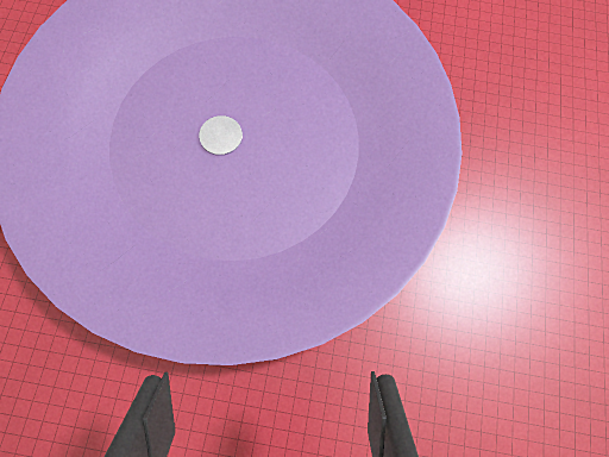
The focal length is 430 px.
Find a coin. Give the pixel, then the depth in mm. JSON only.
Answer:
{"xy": [220, 136], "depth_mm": 257}

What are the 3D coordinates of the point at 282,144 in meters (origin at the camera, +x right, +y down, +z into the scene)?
(-0.013, -0.051, 0.259)

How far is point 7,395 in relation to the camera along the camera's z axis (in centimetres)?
21.8

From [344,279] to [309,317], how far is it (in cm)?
2.7

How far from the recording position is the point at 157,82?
0.268 m

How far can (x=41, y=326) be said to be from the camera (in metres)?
0.228

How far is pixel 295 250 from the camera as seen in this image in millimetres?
240

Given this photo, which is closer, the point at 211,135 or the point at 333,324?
the point at 333,324

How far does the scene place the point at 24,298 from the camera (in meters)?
0.232

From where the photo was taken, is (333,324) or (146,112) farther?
(146,112)

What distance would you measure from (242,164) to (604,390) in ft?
0.771

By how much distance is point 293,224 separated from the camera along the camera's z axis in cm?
24.5

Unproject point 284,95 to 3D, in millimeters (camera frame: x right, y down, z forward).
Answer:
(-12, -83, 269)

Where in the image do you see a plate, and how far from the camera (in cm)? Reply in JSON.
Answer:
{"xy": [246, 216], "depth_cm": 24.5}

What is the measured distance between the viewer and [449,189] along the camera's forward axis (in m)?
0.233

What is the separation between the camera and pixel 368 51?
270 mm

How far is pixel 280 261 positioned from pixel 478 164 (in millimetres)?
137

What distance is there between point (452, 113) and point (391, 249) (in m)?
0.088
